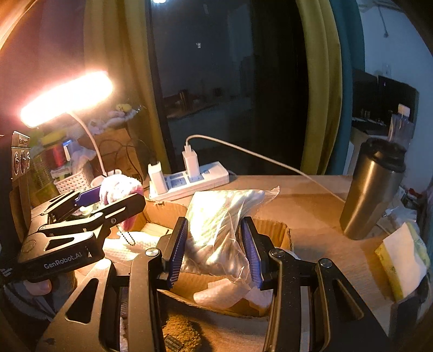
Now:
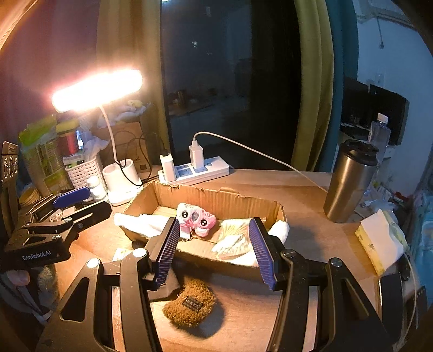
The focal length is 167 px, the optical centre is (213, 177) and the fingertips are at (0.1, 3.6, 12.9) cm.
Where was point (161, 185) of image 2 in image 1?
[145, 200]
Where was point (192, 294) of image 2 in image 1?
[172, 333]
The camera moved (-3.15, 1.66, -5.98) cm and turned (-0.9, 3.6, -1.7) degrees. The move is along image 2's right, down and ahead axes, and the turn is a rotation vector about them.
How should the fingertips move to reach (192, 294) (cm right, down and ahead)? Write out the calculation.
Match in image 1: (172, 333)
Lens distortion: too large to triangulate
Estimated depth ≈ 18.0 cm
Right of the camera ≈ -2.8 cm
Down from the camera ≈ 15.6 cm
From the fingertips = (right, down, depth) - fingertips = (-2.8, 15.6, 18.0) - (0.1, 3.6, 12.9) = (-2.9, 12.0, 5.1) cm
Between the fingers? no
